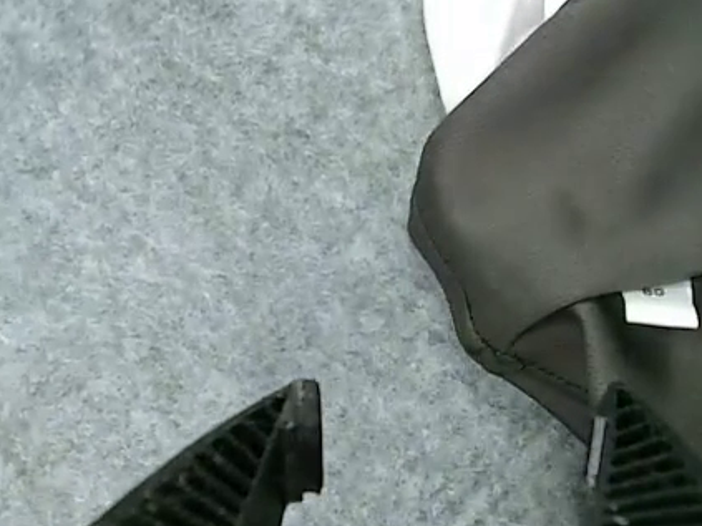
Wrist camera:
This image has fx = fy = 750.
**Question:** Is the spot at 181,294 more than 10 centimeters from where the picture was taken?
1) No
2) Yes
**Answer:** 2

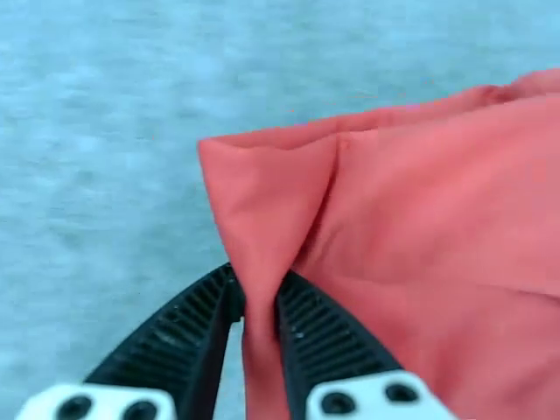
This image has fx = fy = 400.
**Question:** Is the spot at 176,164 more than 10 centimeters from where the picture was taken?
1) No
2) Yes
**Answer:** 2

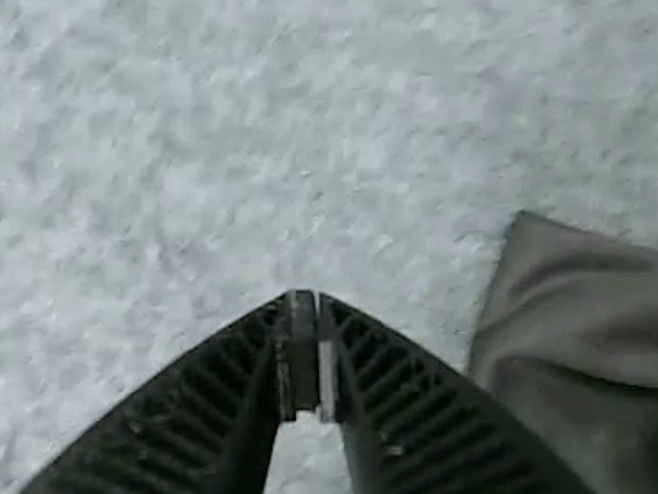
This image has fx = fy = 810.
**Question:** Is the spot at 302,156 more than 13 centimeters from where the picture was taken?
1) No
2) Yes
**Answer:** 2

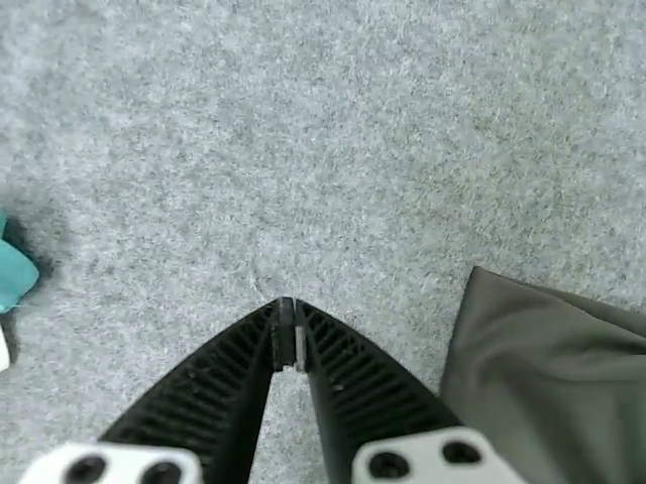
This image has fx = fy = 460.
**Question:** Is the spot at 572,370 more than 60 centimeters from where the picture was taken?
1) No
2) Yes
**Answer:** 1

